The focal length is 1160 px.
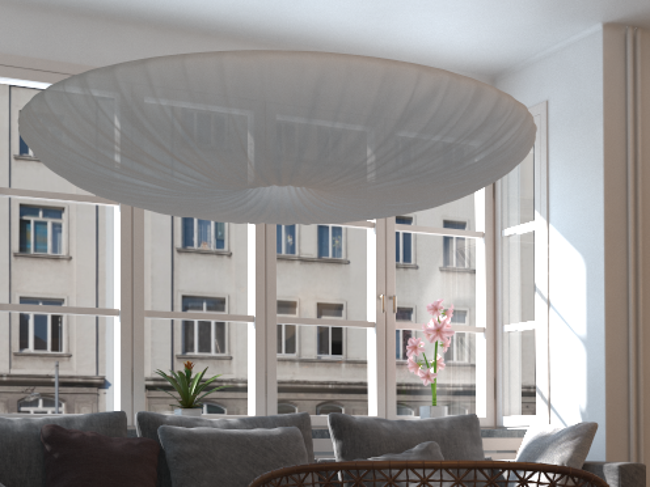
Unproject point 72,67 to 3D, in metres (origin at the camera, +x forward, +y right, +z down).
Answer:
(5.65, -1.18, -0.81)

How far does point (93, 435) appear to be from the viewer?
185 inches

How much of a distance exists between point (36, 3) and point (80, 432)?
211 centimetres

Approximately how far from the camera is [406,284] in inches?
2191

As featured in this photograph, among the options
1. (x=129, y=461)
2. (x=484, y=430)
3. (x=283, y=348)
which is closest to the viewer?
(x=129, y=461)

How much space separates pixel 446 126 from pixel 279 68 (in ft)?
1.55

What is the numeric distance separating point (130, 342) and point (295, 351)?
50004 mm

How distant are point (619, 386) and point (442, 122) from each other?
120 inches

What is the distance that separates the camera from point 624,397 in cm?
560

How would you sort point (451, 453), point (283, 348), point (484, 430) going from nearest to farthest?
point (451, 453) → point (484, 430) → point (283, 348)

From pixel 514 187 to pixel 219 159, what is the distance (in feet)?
101

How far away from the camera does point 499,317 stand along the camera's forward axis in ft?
21.1

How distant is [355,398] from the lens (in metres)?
54.6

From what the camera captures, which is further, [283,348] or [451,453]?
[283,348]

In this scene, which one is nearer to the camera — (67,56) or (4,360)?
(67,56)

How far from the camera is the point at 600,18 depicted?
580 centimetres

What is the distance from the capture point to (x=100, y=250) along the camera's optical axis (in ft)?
193

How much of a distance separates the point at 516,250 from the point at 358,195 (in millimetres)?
29842

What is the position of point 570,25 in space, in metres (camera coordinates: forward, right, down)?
(5.89, 1.21, -1.06)

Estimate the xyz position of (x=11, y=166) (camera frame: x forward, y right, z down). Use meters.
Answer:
(59.43, -15.61, -3.70)

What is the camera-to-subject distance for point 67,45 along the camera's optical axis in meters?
5.67

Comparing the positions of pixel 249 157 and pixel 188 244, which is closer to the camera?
pixel 249 157

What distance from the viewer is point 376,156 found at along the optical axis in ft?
9.87
